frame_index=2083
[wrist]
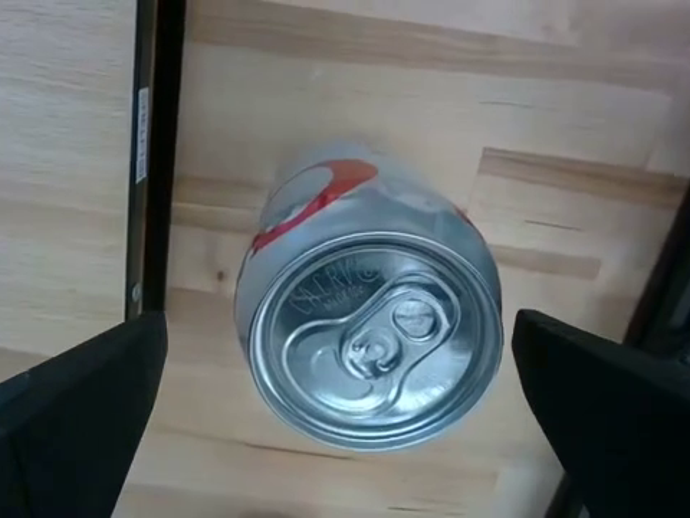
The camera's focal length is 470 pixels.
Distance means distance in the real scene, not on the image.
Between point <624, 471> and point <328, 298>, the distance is 7 centimetres.
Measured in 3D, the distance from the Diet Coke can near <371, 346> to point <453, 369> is 2 centimetres.
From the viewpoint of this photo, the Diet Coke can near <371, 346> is 12 centimetres away.
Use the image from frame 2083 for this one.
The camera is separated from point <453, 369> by 11 centimetres.
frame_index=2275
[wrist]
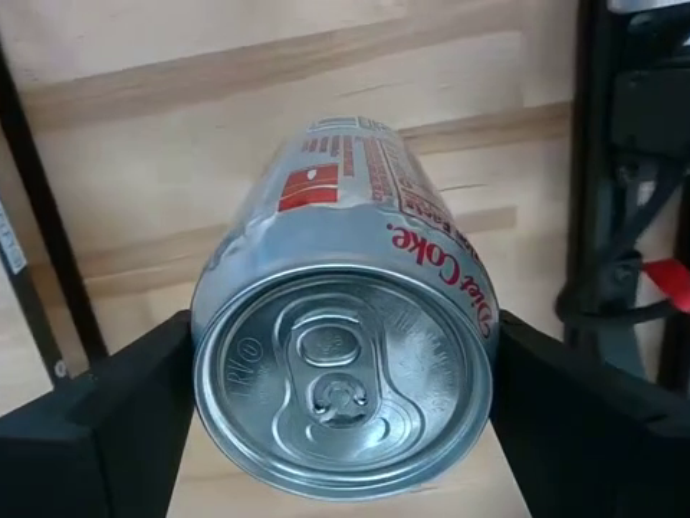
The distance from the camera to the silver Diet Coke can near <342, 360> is 9 centimetres.
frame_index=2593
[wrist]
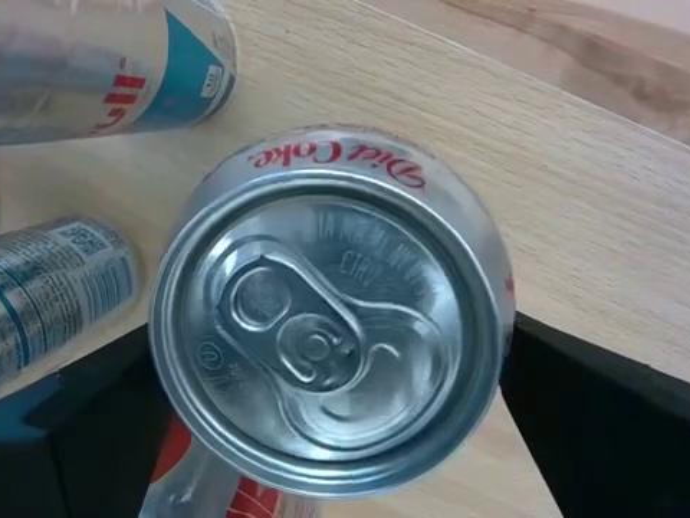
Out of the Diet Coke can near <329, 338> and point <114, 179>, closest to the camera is the Diet Coke can near <329, 338>.
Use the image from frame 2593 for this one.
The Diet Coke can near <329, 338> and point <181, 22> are 10 centimetres apart.
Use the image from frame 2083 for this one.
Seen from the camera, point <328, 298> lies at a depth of 11 centimetres.
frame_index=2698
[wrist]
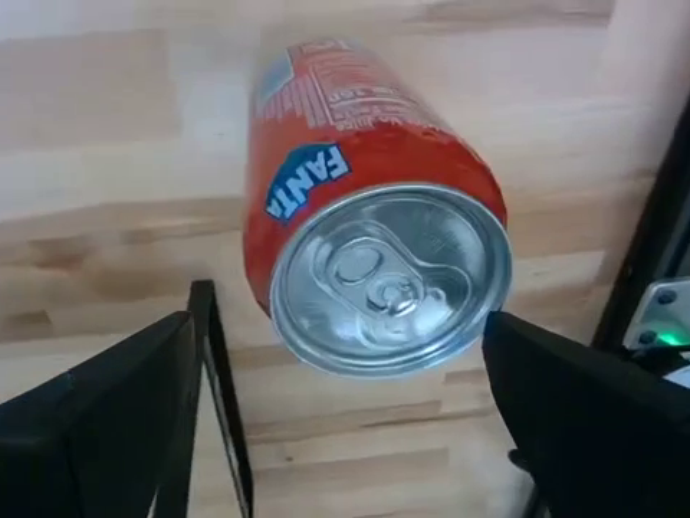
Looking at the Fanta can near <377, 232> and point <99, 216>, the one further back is point <99, 216>.
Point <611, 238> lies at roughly 28 centimetres from the camera.
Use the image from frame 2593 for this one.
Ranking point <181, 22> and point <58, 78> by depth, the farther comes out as point <181, 22>.
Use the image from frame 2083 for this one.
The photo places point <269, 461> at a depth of 27 centimetres.
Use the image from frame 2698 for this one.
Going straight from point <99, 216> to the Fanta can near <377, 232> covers 17 centimetres.
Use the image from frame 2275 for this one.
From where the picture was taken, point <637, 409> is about 7 centimetres away.
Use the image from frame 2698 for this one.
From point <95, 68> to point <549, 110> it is 21 centimetres.
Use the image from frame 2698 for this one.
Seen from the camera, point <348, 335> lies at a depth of 13 centimetres.
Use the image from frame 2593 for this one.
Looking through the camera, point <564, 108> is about 18 centimetres away.
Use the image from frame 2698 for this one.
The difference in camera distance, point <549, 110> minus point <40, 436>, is 18 centimetres.
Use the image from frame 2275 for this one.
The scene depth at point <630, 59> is 17 centimetres.
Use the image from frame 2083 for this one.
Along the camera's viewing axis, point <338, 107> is 20 centimetres out.
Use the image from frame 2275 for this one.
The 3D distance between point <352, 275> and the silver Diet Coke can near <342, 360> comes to 2 centimetres.
